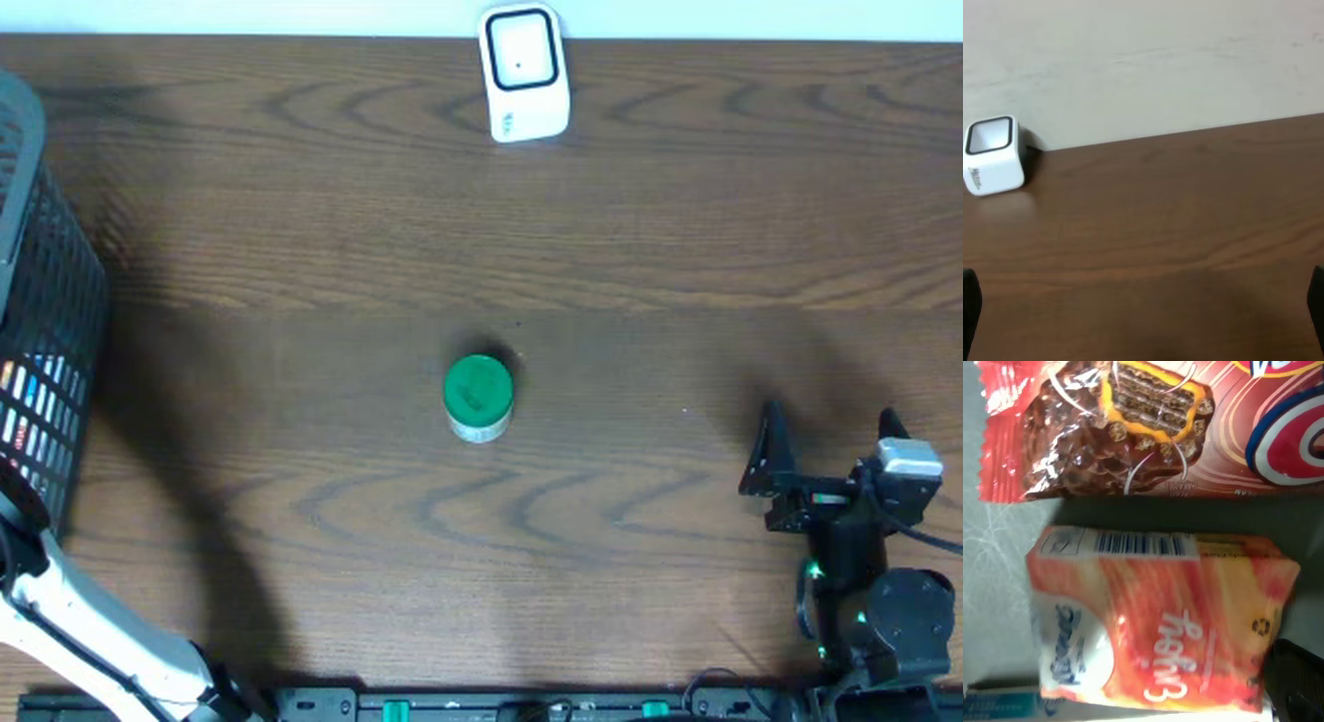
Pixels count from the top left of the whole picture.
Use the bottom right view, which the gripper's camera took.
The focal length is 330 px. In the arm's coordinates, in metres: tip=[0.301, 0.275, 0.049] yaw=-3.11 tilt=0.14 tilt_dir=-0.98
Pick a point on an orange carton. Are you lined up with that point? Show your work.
Orange carton: at (1163, 627)
Where the gripper would land: (1102, 657)
Error right in the picture ~ 0.016 m
Error up in the picture ~ 0.012 m
Picture right, in the arm's axes = (cos(yaw), sin(yaw)) = (cos(-3.11), sin(-3.11)) = (-1.000, -0.032)
Picture up, in the arm's axes = (-sin(yaw), cos(yaw)) = (0.032, -1.000)
Move = error right * picture right + error up * picture up = 0.016 * (-1.000, -0.032) + 0.012 * (0.032, -1.000) = (-0.016, -0.013) m
Goal = tip + move = (0.301, 0.275) + (-0.016, -0.013) = (0.285, 0.262) m
Distance to move = sqrt((-0.016)**2 + (-0.013)**2) = 0.021 m
Lined up (within 0.02 m)? 0.021 >= 0.02, so no
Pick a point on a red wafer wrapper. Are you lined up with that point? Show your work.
Red wafer wrapper: at (1203, 421)
Where the gripper would land: (1102, 657)
Error right in the picture ~ 0.024 m
Error up in the picture ~ 0.065 m
Picture right, in the arm's axes = (cos(yaw), sin(yaw)) = (cos(-3.11), sin(-3.11)) = (-1.000, -0.032)
Picture up, in the arm's axes = (-sin(yaw), cos(yaw)) = (0.032, -1.000)
Move = error right * picture right + error up * picture up = 0.024 * (-1.000, -0.032) + 0.065 * (0.032, -1.000) = (-0.022, -0.066) m
Goal = tip + move = (0.301, 0.275) + (-0.022, -0.066) = (0.279, 0.209) m
Distance to move = sqrt((-0.022)**2 + (-0.066)**2) = 0.070 m
Lined up (within 0.02 m)? 0.070 >= 0.02, so no
